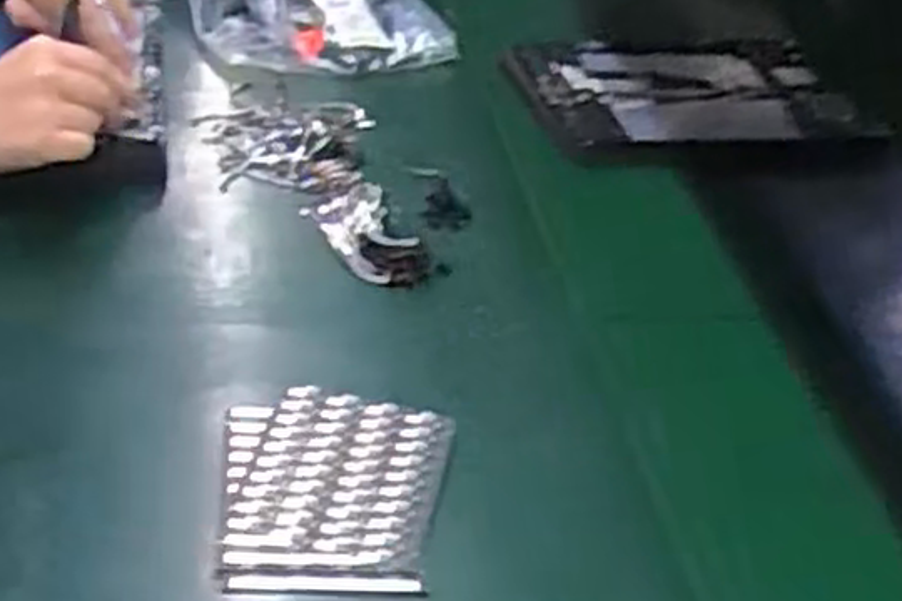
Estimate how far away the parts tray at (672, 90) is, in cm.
88.0
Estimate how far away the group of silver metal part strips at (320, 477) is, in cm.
55.6
